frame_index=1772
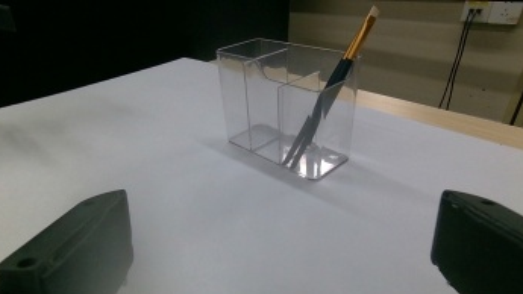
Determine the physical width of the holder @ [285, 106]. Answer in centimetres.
13.0
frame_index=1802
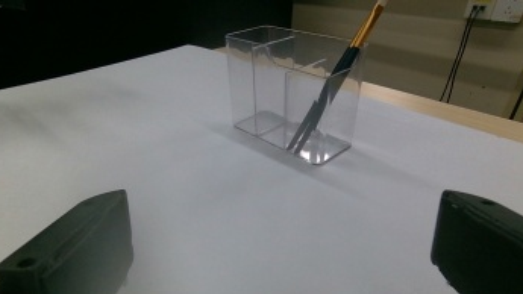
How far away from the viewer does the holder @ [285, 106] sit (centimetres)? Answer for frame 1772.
28.0
